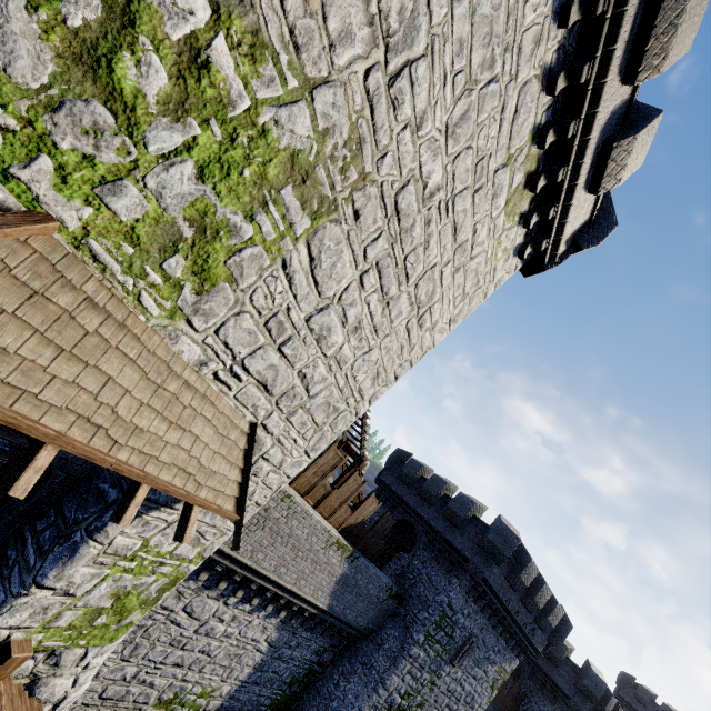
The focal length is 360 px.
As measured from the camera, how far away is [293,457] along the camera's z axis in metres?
7.90

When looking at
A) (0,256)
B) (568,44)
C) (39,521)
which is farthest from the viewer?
(568,44)

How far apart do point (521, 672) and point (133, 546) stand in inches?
1495

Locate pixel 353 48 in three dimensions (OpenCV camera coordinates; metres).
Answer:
(-0.02, -3.54, 4.09)

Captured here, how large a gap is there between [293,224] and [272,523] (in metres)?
10.4

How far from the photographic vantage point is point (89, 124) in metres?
3.01

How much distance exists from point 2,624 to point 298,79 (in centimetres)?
800

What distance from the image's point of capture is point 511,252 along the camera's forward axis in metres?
9.66

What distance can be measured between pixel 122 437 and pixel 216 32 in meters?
4.18

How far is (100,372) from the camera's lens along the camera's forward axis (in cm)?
376

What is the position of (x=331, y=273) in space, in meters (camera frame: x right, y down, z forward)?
(-0.38, -1.32, 5.73)

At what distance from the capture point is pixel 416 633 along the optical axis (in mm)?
18234

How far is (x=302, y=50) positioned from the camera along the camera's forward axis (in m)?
3.76

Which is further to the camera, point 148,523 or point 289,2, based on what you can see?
point 148,523

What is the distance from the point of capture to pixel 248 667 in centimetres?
1468

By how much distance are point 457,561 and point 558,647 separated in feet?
63.4

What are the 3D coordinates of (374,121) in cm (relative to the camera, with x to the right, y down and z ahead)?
(26, -314, 478)

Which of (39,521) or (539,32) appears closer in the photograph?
(39,521)

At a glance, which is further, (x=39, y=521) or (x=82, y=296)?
(x=39, y=521)

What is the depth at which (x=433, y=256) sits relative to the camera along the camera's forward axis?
24.1 ft

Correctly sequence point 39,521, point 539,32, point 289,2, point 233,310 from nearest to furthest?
point 289,2 < point 233,310 < point 39,521 < point 539,32

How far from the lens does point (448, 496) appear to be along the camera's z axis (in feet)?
75.5

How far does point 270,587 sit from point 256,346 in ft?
38.0
